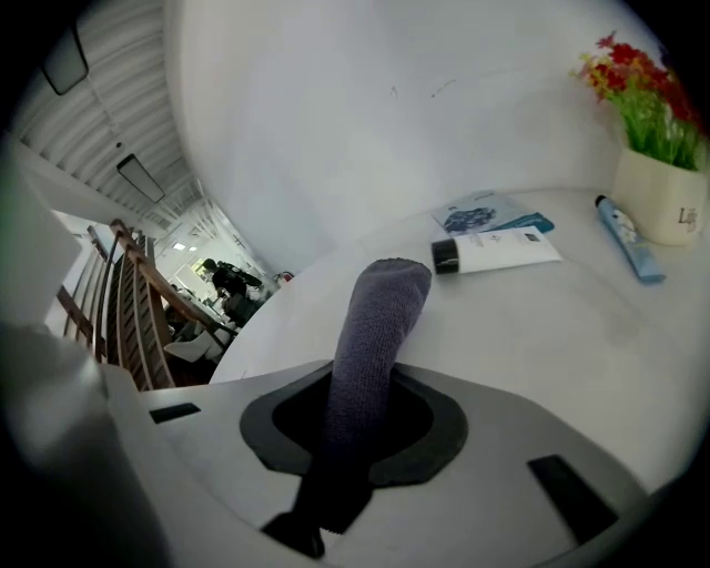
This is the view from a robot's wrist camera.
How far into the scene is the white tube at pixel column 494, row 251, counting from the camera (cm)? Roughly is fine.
12 cm

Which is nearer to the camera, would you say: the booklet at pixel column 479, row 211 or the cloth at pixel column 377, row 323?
the cloth

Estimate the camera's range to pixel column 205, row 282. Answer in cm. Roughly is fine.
278 cm

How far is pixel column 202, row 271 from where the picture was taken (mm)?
2666 mm

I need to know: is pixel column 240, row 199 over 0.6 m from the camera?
yes

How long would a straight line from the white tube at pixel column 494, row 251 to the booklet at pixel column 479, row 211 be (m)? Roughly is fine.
0.11 m

